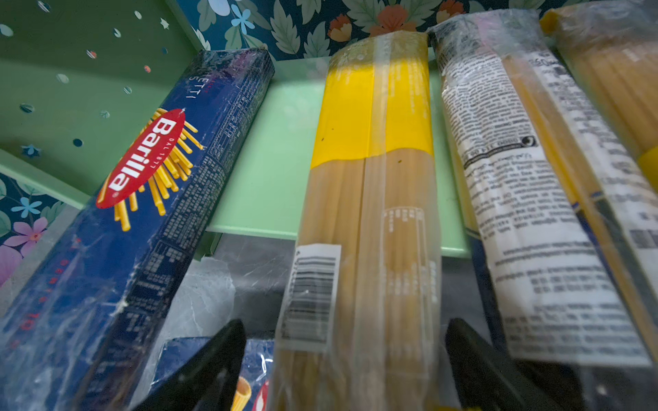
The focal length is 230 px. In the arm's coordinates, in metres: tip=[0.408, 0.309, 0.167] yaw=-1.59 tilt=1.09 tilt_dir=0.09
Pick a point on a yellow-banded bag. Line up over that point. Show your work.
Yellow-banded bag: pixel (366, 213)
Where the gripper would land: (340, 329)
Error right in the image ≈ 0.015 m
Error up in the image ≈ 0.043 m
Image right, in the arm's axes = (cos(yaw), sin(yaw)) = (cos(-1.59), sin(-1.59)) = (-0.019, -1.000)
Image up, in the arm's axes = (-sin(yaw), cos(yaw)) = (1.000, -0.019)
Move = error right × image right + error up × image up = 0.015 × (-0.019, -1.000) + 0.043 × (1.000, -0.019) = (0.043, -0.016) m
Target = tip + move = (0.408, 0.309) + (0.043, -0.016) = (0.451, 0.293) m
Distance to move = √(0.043² + (-0.016)²) = 0.046 m
Lined up before moving (within 0.02 m)? 0.046 ≥ 0.02, so no
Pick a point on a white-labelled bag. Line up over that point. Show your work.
White-labelled bag: pixel (526, 213)
Where the gripper would land: (340, 329)
Error right in the image ≈ 0.083 m
Error up in the image ≈ 0.038 m
Image right, in the arm's axes = (cos(yaw), sin(yaw)) = (cos(-1.59), sin(-1.59)) = (-0.019, -1.000)
Image up, in the arm's axes = (-sin(yaw), cos(yaw)) = (1.000, -0.019)
Move = error right × image right + error up × image up = 0.083 × (-0.019, -1.000) + 0.038 × (1.000, -0.019) = (0.036, -0.084) m
Target = tip + move = (0.408, 0.309) + (0.036, -0.084) = (0.444, 0.225) m
Distance to move = √(0.036² + (-0.084)²) = 0.091 m
Lined up before moving (within 0.02 m)? 0.091 ≥ 0.02, so no
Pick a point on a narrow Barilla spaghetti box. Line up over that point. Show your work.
Narrow Barilla spaghetti box: pixel (142, 199)
Where the gripper would land: (340, 329)
Error right in the image ≈ -0.114 m
Error up in the image ≈ 0.064 m
Image right, in the arm's axes = (cos(yaw), sin(yaw)) = (cos(-1.59), sin(-1.59)) = (-0.019, -1.000)
Image up, in the arm's axes = (-sin(yaw), cos(yaw)) = (1.000, -0.019)
Move = error right × image right + error up × image up = -0.114 × (-0.019, -1.000) + 0.064 × (1.000, -0.019) = (0.066, 0.113) m
Target = tip + move = (0.408, 0.309) + (0.066, 0.113) = (0.474, 0.422) m
Distance to move = √(0.066² + 0.113²) = 0.131 m
Lined up before moving (within 0.02 m)? 0.131 ≥ 0.02, so no
